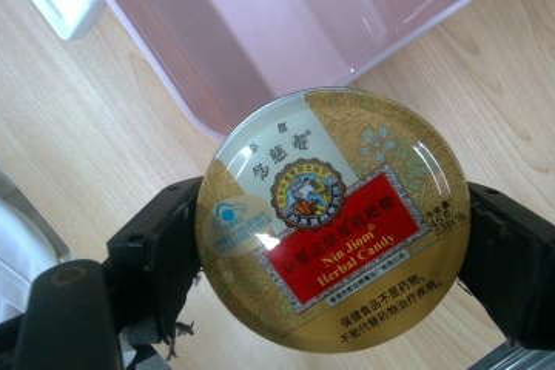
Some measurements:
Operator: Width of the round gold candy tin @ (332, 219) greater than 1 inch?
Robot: yes
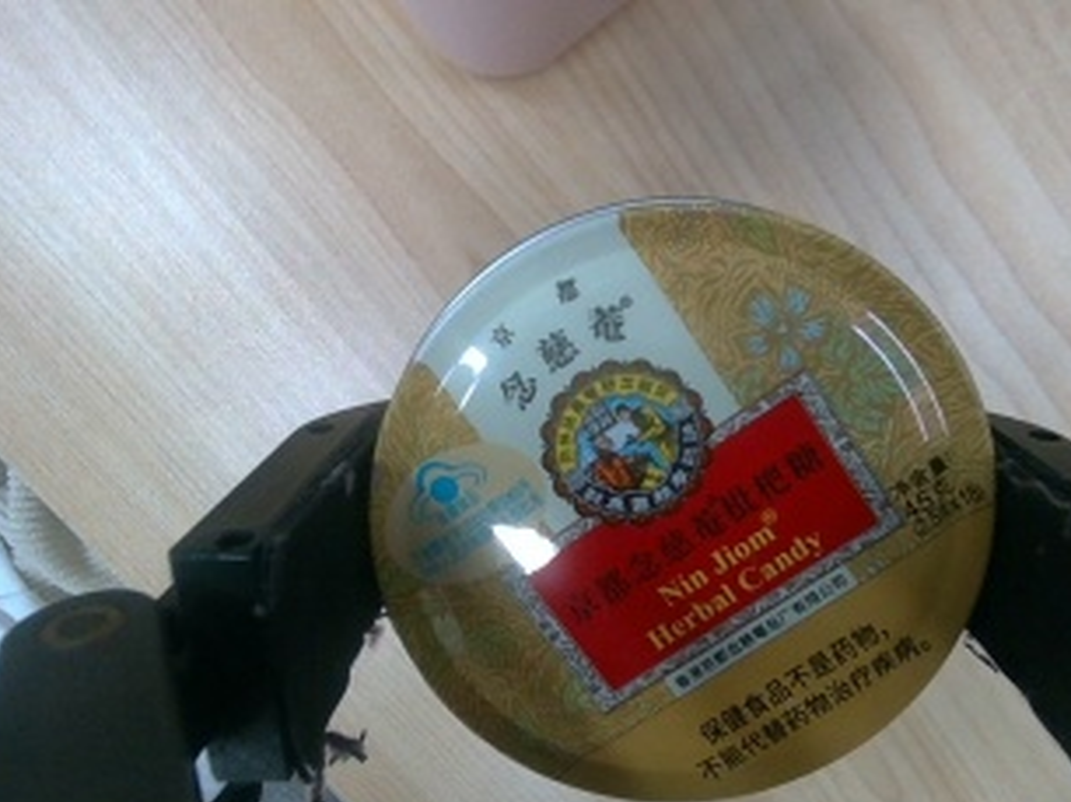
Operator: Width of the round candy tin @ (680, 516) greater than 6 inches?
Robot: no
